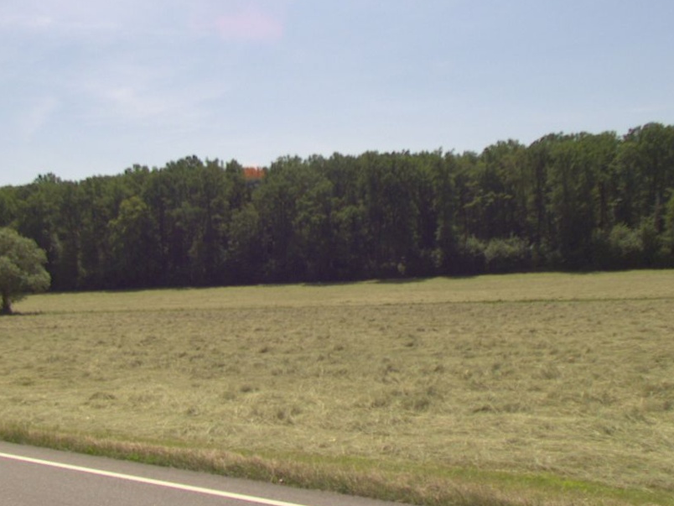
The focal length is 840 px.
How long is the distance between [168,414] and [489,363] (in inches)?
474

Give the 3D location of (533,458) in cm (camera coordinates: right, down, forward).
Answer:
(263, 270, 1145)

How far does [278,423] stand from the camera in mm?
16643

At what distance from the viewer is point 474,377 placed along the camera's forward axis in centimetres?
2230

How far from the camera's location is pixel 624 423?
1403cm

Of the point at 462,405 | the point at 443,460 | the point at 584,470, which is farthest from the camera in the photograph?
the point at 462,405

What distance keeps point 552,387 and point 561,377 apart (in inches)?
82.3

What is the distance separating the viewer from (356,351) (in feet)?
113

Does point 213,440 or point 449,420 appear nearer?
point 213,440

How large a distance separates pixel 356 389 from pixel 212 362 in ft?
37.7

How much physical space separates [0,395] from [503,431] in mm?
16368

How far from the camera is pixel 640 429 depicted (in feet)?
43.3

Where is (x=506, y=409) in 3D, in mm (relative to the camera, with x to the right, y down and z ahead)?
(3286, 2971, 16585)

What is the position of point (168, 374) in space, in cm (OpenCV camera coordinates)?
(-594, 415, 2878)

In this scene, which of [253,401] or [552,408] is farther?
[253,401]

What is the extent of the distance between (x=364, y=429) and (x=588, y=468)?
16.9 feet

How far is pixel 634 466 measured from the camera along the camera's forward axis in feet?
36.1

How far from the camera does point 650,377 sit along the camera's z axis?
71.1 feet

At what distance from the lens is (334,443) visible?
1427cm

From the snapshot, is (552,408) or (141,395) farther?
(141,395)

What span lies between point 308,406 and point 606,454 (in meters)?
8.18

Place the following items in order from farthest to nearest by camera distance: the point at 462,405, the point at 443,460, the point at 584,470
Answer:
the point at 462,405
the point at 443,460
the point at 584,470

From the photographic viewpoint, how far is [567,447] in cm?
1245
